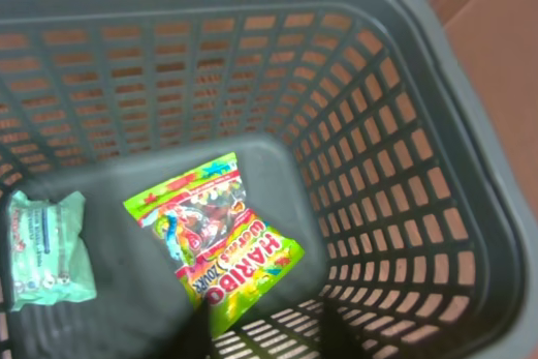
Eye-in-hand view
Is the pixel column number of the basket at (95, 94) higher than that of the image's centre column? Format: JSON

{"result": "no"}

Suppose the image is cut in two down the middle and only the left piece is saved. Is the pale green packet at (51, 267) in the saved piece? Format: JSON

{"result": "yes"}

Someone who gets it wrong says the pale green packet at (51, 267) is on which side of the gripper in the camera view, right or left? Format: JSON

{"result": "right"}

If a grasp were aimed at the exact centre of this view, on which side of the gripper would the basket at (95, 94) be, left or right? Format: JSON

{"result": "left"}

